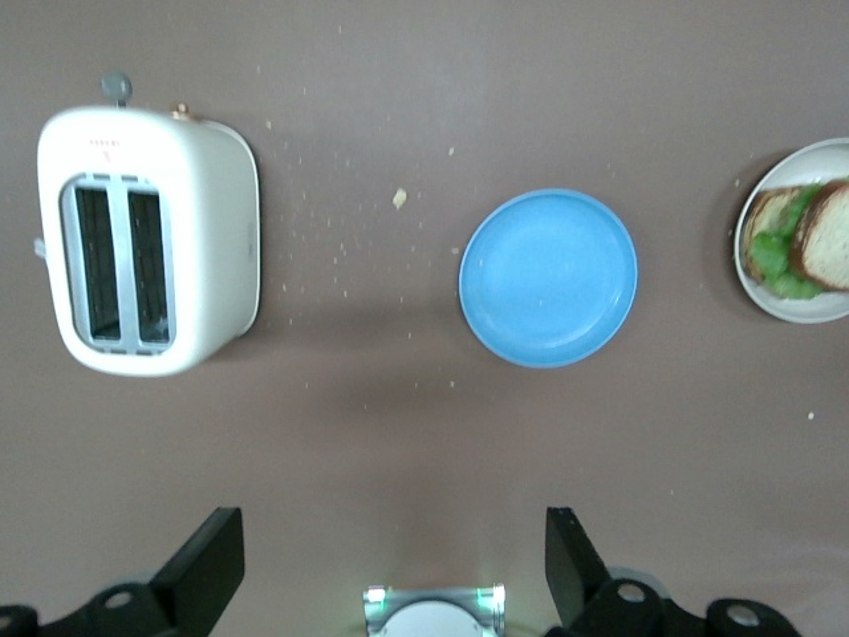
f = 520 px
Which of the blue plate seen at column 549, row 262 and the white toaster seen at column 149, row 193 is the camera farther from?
I'd go with the blue plate.
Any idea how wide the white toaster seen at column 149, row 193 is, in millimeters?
My estimate is 189 millimeters.
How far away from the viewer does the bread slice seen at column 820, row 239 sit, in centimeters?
Roughly 50.9 centimeters.
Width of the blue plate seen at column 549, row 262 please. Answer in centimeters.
Maybe 19.6 centimeters.
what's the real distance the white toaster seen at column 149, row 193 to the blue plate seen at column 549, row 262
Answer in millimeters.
roughly 401 millimeters
